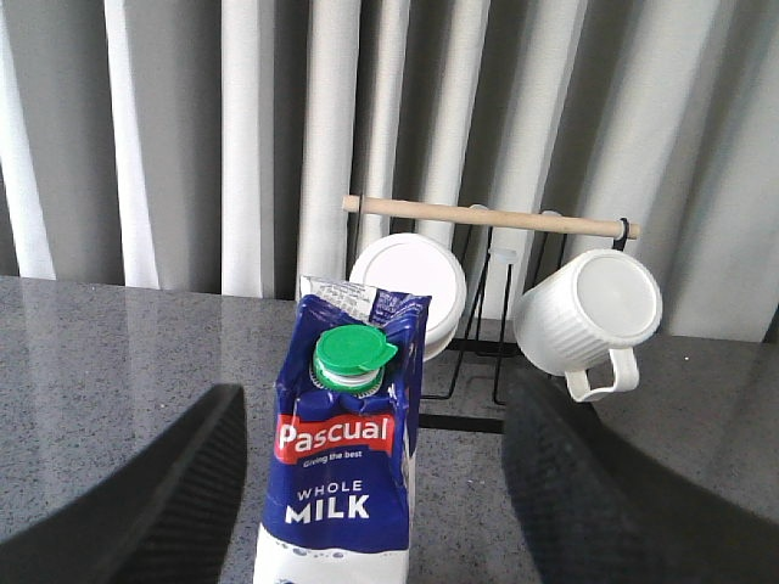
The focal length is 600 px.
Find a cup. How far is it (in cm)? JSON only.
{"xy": [586, 316], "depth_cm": 42.7}
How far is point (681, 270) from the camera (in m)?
0.70
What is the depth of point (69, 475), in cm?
42.0
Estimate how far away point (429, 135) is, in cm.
61.8
